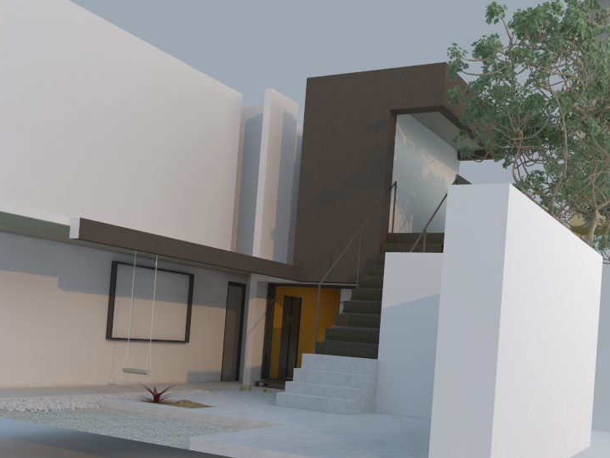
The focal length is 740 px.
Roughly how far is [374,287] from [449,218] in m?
6.36

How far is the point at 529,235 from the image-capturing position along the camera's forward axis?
6.03 m

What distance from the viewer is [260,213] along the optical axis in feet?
48.1

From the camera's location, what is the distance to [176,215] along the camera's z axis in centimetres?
1377

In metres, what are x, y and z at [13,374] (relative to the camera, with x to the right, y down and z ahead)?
(-4.16, 2.09, 10.74)

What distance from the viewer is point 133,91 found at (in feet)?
42.5

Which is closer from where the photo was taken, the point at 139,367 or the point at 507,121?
the point at 507,121

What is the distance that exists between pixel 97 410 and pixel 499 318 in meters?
5.71

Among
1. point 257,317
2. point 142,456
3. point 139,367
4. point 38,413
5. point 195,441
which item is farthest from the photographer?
point 257,317

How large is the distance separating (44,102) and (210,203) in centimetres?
398

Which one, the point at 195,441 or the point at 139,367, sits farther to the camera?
the point at 139,367

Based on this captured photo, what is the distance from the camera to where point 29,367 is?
11.0 meters

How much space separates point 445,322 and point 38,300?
7.49 metres

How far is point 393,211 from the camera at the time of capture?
525 inches

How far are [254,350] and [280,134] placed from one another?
14.3 feet

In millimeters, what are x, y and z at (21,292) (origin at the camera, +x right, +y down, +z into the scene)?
(-4067, 920, 10919)

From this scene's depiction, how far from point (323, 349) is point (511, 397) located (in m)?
5.42

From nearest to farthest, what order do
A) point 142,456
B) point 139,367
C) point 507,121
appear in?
point 142,456, point 507,121, point 139,367

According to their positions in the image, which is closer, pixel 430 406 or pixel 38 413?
pixel 38 413

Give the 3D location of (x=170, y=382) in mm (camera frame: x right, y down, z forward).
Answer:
(-2465, 2803, 13493)

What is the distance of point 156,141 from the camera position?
13.4 meters

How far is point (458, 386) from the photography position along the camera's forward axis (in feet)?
17.9

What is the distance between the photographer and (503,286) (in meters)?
5.42
